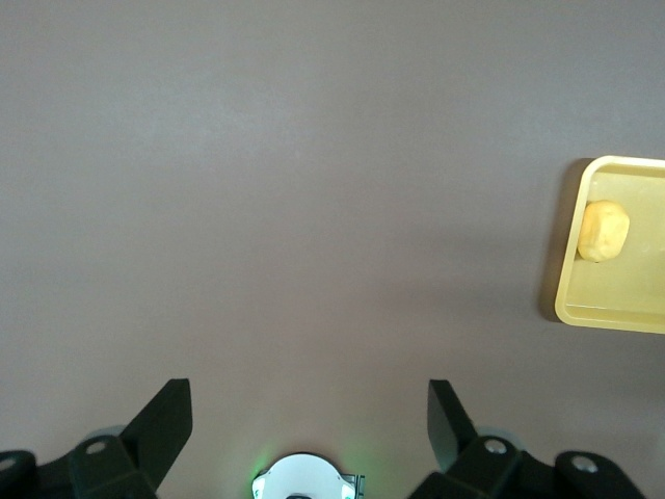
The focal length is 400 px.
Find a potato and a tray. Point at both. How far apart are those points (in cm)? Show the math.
Potato: pixel (606, 222), depth ≈ 57.4 cm
Tray: pixel (617, 293), depth ≈ 62.8 cm
Offset in the image plane ≈ 12.0 cm
Depth offset = 62.8 - 57.4 = 5.4 cm
Distance = sqrt(offset in the image plane^2 + depth offset^2) = sqrt(12.0^2 + 5.4^2) = 13.2 cm
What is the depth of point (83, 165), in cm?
63.2
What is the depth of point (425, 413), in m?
0.68
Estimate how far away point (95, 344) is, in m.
0.69
